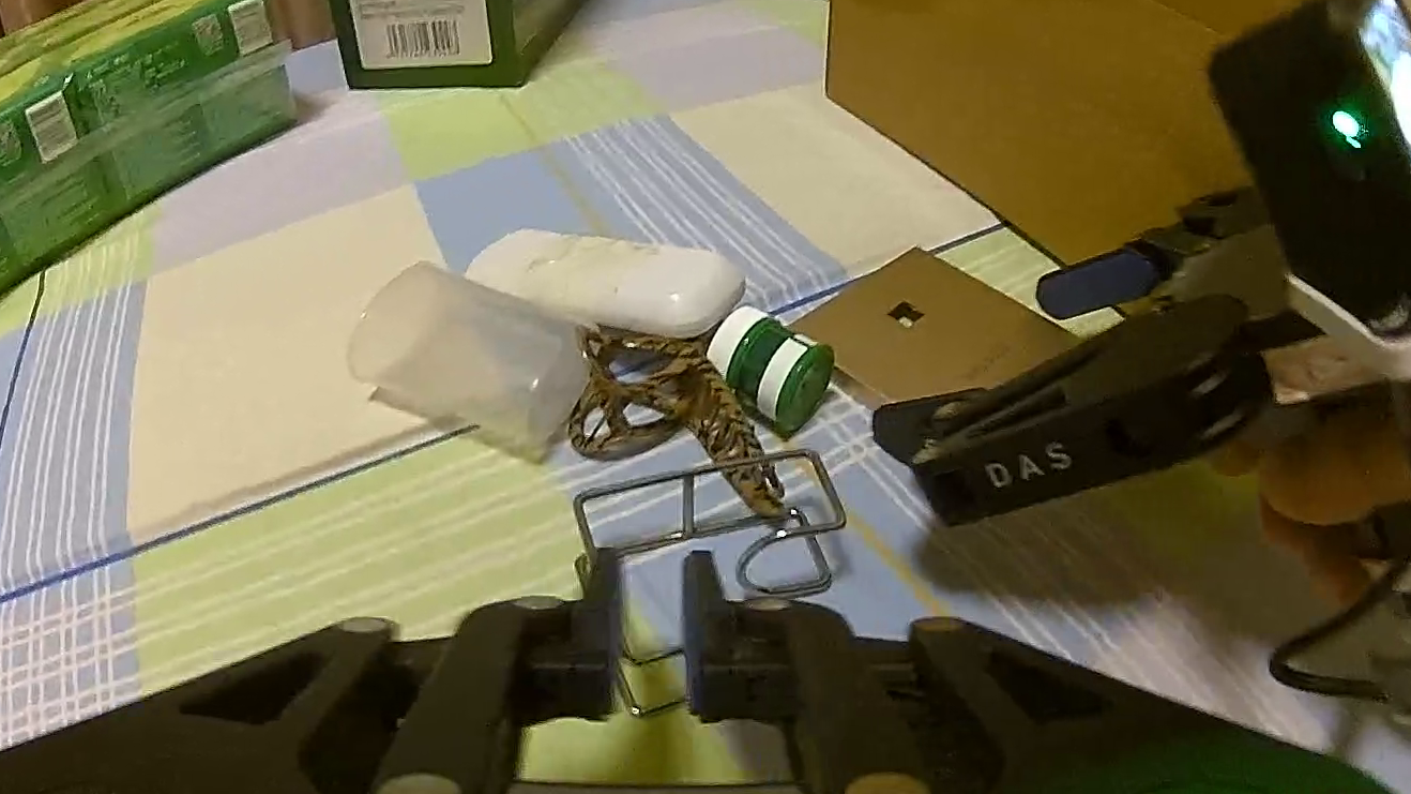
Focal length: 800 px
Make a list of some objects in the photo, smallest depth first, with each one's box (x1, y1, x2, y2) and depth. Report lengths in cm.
brown braided cord: [568, 329, 787, 519], 25.3 cm
translucent plastic cup: [347, 263, 587, 459], 26.3 cm

